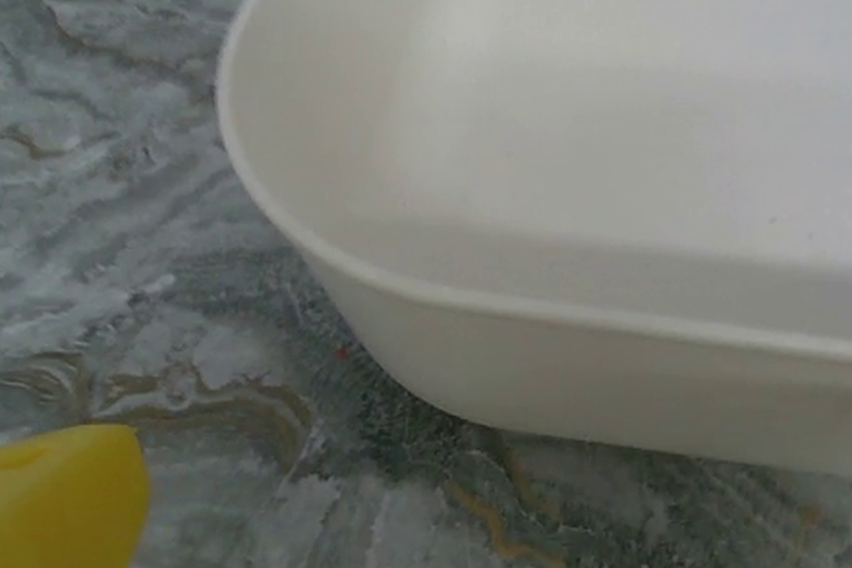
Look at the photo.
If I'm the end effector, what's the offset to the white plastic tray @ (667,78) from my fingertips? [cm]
right by 4.4cm; up by 0.5cm; forward by 14.5cm
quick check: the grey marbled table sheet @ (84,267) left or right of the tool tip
left
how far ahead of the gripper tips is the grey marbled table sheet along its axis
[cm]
9.8cm
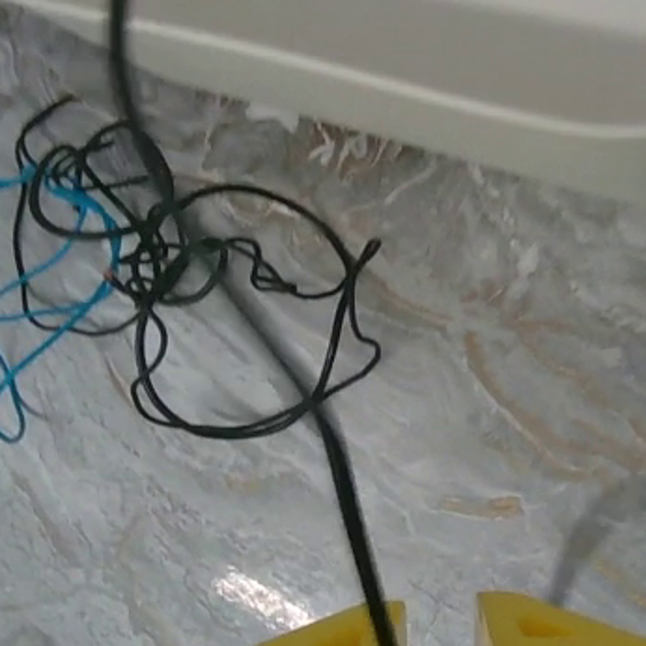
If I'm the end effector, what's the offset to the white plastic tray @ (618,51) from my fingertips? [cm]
right by 5.1cm; up by 6.2cm; forward by 14.9cm
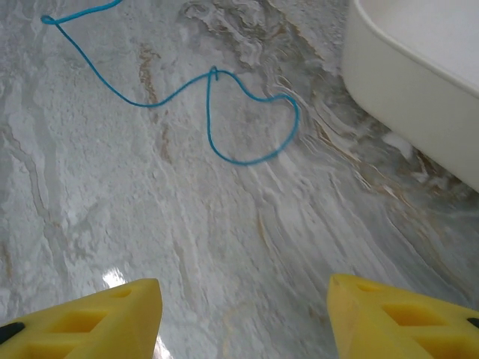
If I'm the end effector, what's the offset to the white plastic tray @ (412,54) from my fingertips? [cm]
right by 7.7cm; up by 6.7cm; forward by 7.4cm
